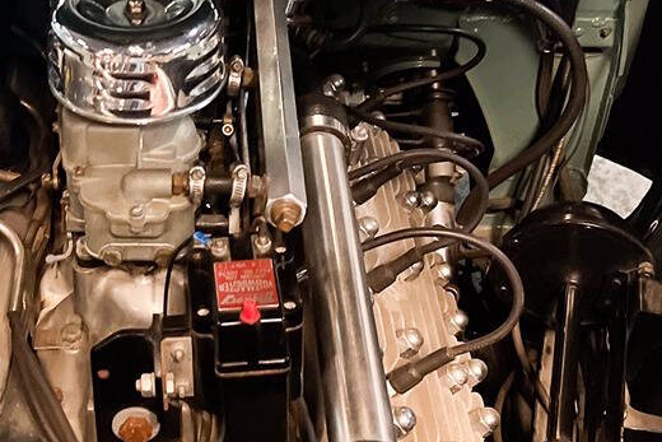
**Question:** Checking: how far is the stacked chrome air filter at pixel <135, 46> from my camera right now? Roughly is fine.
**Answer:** That's 92 cm.

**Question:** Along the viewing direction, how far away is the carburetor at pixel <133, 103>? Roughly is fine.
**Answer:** It's about 93 cm away.

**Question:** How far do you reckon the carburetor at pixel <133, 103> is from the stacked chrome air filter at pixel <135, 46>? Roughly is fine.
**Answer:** The distance is about 4 cm.

